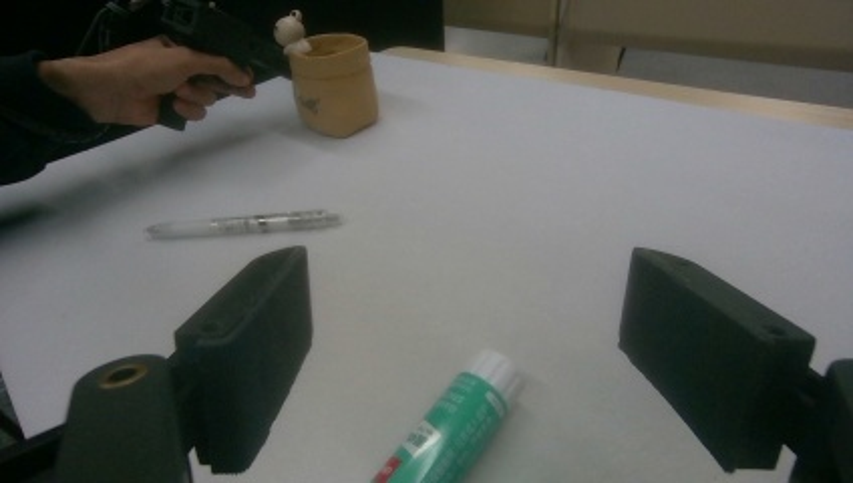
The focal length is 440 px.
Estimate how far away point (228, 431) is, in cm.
6.5
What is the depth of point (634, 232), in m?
0.268
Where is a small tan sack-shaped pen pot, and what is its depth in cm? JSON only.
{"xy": [332, 73], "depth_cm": 38.3}
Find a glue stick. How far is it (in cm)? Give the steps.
Position in the image: (439, 451)
Opposite edges: (429, 411), (480, 453)
Size in the image = √((480 - 429)² + (453 - 411)²) = 66 px
Physical size ≈ 2.4 cm
Depth = focal length · physical size / size in the image = 440 · 2.4 / 66 = 16.0 cm
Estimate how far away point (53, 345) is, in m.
0.246
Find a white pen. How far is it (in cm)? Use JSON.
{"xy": [312, 218], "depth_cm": 30.7}
